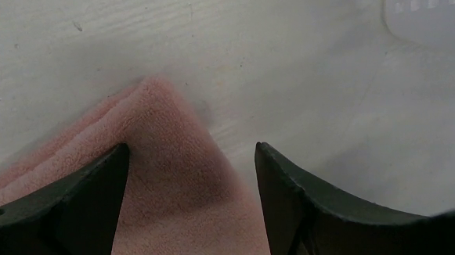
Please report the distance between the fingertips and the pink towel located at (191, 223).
~0.049 m.

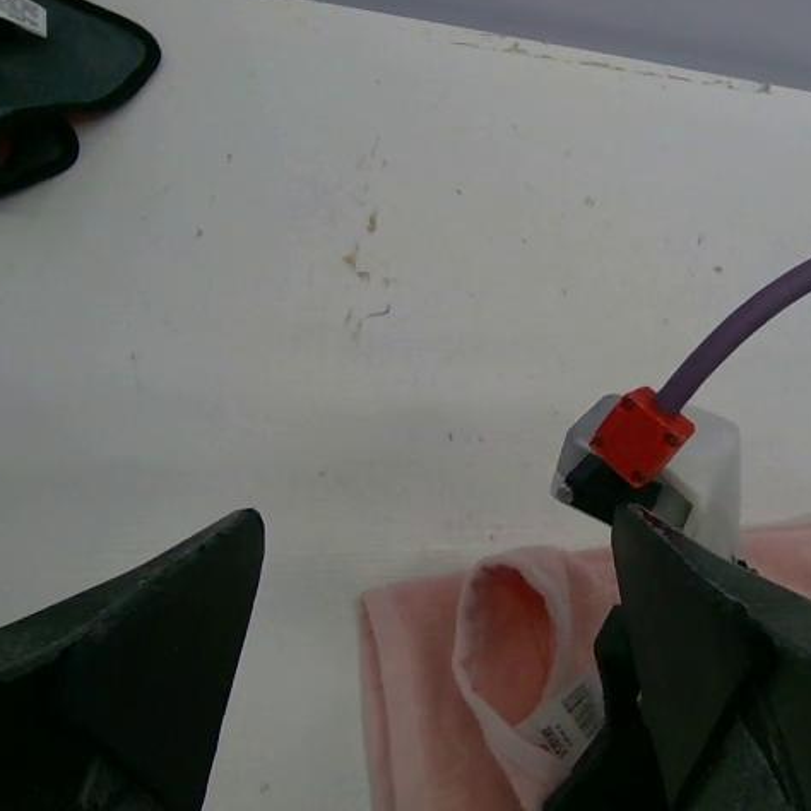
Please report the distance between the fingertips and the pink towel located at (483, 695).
~0.214 m.

